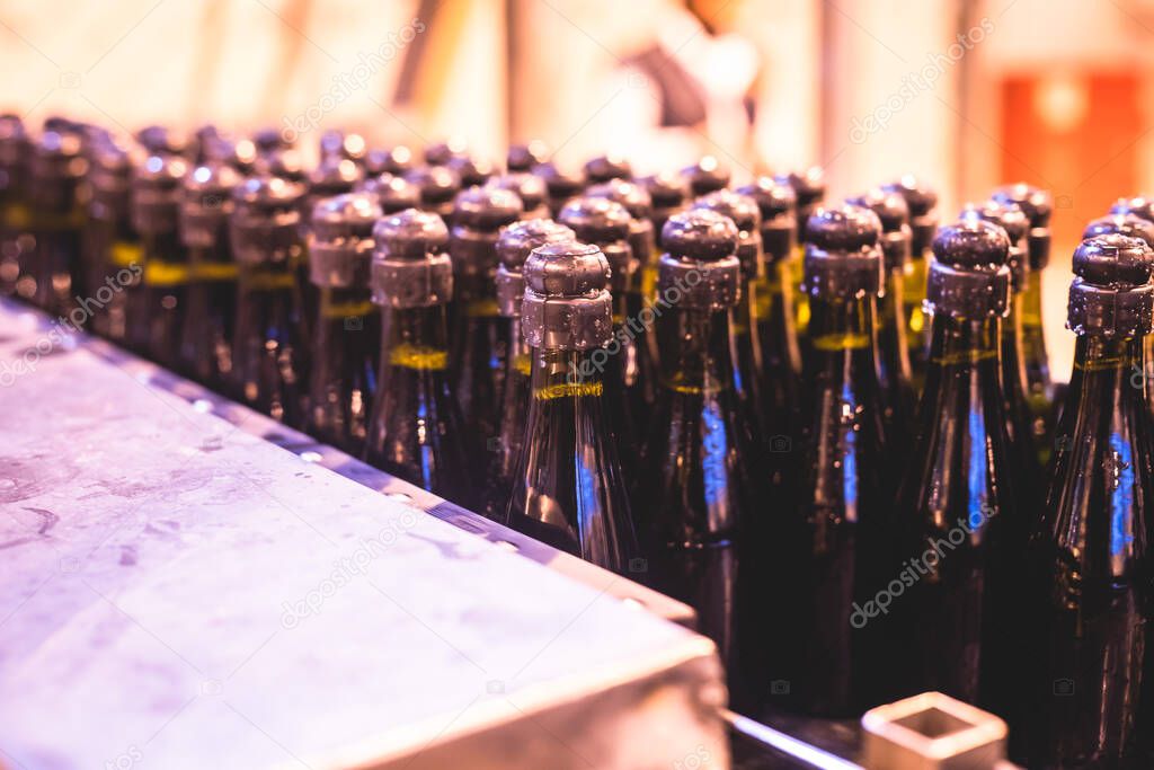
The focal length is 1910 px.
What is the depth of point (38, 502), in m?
0.679
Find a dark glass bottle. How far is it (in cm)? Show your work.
Position in the image: (840, 471)
Edge pixels: (830, 714), (848, 204)
Apparent size = sqrt((848 - 830)**2 + (714 - 204)**2) = 510 px
Physical size ~ 24.0 cm
Distance from the camera = focal length * physical size / apparent size = 1910 * 24.0 / 510 = 89.9 cm
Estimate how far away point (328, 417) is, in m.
0.954
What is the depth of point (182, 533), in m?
0.653
